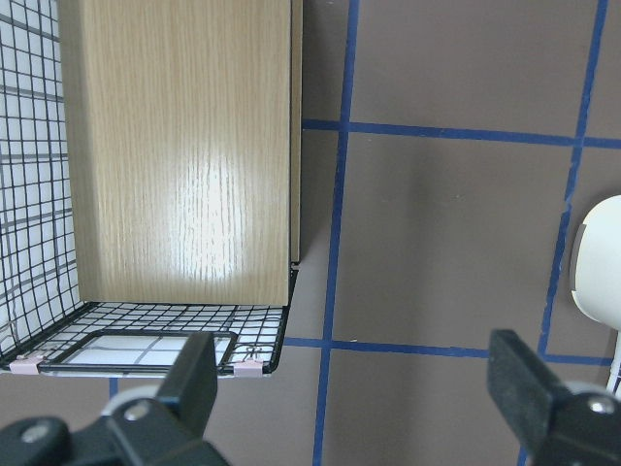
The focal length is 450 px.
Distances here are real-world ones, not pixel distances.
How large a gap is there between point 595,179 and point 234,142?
37.5 cm

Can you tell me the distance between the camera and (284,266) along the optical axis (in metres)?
0.423

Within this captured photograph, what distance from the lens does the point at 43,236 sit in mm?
412

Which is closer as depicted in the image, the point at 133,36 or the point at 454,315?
the point at 133,36

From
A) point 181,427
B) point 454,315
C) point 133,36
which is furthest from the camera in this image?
point 454,315

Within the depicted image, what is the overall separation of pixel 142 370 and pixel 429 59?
39.3 cm

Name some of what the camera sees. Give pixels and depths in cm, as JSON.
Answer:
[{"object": "checked box", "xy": [184, 146], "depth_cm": 39.6}]

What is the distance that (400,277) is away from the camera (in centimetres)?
48.8

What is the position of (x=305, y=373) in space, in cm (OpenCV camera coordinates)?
(-1.1, 15.8, 50.2)

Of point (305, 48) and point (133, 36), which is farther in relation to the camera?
point (305, 48)

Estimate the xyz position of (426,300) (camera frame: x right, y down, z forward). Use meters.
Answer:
(0.122, 0.075, 0.491)

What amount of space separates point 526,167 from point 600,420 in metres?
0.416

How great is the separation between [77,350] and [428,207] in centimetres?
35.5

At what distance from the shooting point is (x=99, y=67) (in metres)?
0.390

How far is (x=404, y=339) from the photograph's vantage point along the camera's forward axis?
496 mm

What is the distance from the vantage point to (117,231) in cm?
41.0

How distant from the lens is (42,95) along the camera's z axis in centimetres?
40.4

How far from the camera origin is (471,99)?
1.524 ft
